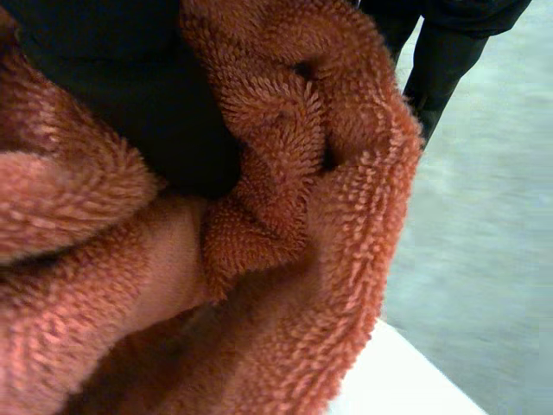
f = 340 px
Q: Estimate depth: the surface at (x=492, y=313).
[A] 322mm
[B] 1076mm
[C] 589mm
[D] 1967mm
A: C
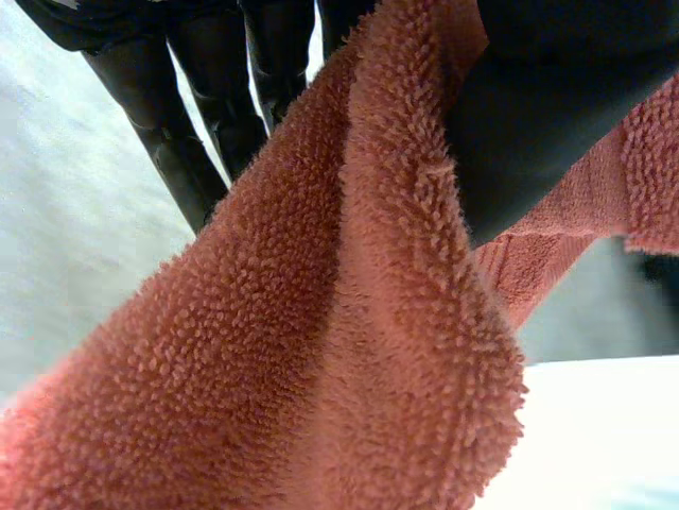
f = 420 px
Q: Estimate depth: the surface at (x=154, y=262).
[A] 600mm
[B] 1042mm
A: A
